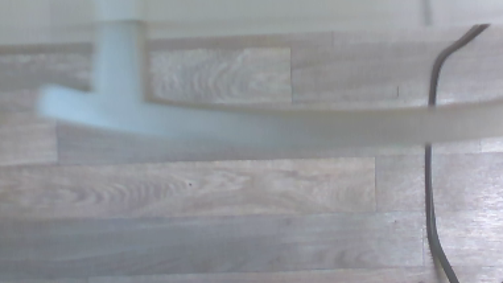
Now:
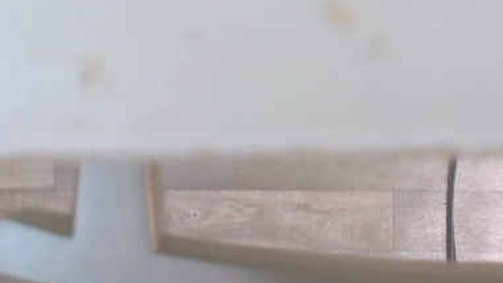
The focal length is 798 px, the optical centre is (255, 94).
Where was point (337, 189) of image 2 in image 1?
[322, 157]
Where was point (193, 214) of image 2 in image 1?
[188, 184]
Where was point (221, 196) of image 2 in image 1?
[214, 166]
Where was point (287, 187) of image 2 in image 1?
[275, 156]
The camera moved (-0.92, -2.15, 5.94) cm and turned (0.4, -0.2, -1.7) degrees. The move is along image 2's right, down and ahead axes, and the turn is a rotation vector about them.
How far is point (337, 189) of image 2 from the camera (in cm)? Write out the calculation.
In image 1: (322, 157)
Lens distortion: small
With the camera's turn undone = (322, 157) rotated by (-0.4, 0.2, 1.7) degrees = (323, 165)
Shift in y = 165 - 189 = -24 px
Pixels from centre = 165 - 94 = 71 px
Depth = (focal length * move down - pixels from centre * move ahead) / shift = (798 * (-2.15) - 71 * 5.94) / (-24) = (-1715.7 - 421.74) / (-24) = -2137.44 / (-24) = 89.1 cm
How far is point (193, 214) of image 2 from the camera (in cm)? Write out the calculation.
In image 1: (188, 184)
Lens distortion: small
With the camera's turn undone = (188, 184) rotated by (-0.4, 0.2, 1.7) degrees = (188, 188)
Shift in y = 188 - 214 = -26 px
Pixels from centre = 188 - 94 = 94 px
Depth = (focal length * move down - pixels from centre * move ahead) / shift = (798 * (-2.15) - 94 * 5.94) / (-26) = (-1715.7 - 558.36) / (-26) = -2274.06 / (-26) = 87.5 cm
